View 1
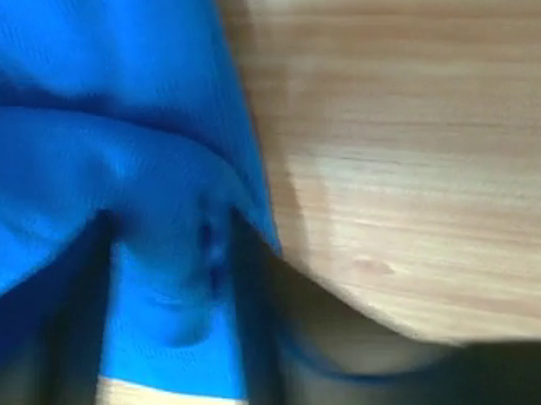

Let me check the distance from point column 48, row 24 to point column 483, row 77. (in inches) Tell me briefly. Around 3 inches, point to point.
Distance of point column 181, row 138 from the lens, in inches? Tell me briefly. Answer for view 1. It's roughly 5 inches from the lens.
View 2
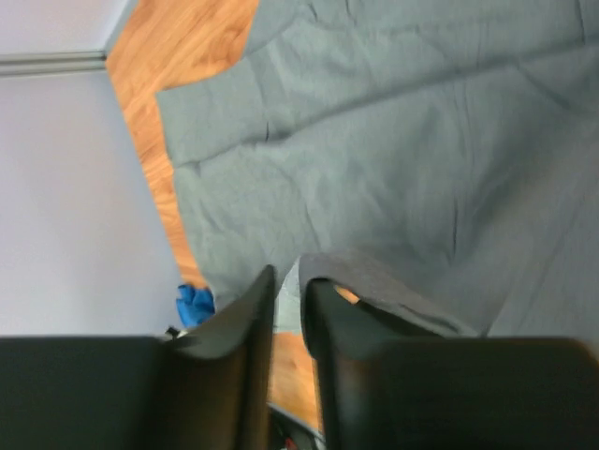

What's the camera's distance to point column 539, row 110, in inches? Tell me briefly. 8 inches, roughly.
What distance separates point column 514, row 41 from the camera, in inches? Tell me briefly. Approximately 8 inches.
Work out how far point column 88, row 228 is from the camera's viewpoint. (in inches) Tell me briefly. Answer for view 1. 5 inches from the camera.
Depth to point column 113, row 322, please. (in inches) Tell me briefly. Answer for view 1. Its depth is about 7 inches.
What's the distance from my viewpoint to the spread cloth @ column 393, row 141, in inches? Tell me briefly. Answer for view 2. I'd estimate 12 inches.
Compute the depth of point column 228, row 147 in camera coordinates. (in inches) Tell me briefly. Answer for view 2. It's roughly 19 inches from the lens.
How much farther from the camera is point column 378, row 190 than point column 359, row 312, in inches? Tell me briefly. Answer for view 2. 9 inches, approximately.
